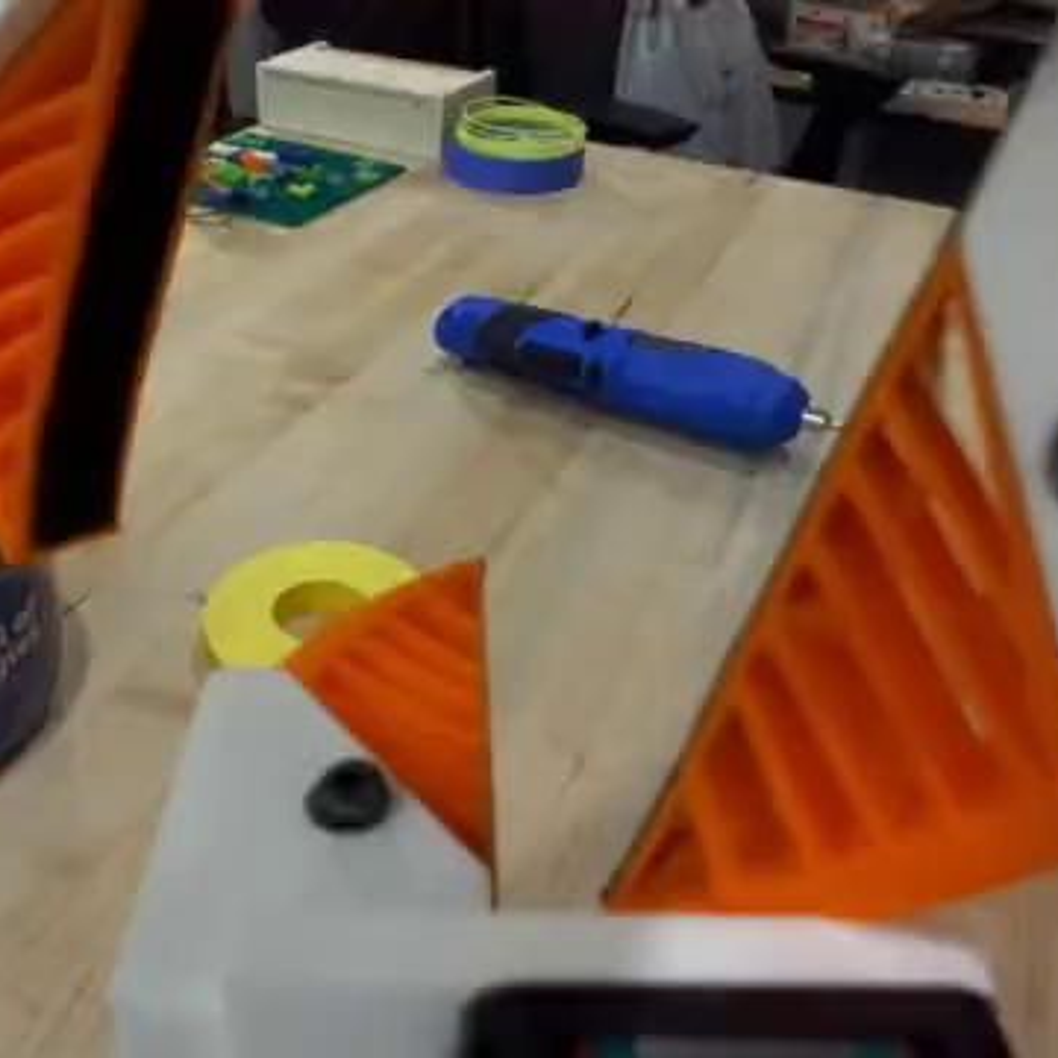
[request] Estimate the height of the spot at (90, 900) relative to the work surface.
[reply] Its height is 0.000 meters.
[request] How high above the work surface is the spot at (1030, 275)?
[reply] Its height is 0.256 meters.
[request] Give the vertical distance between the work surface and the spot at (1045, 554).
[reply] Its height is 0.237 meters.
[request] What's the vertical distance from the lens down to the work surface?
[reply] The camera is at 0.285 meters.
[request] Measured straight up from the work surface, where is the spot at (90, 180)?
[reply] Its height is 0.242 meters.
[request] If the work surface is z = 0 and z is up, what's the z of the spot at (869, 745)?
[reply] Its height is 0.210 meters.
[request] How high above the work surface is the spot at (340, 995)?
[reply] Its height is 0.193 meters.
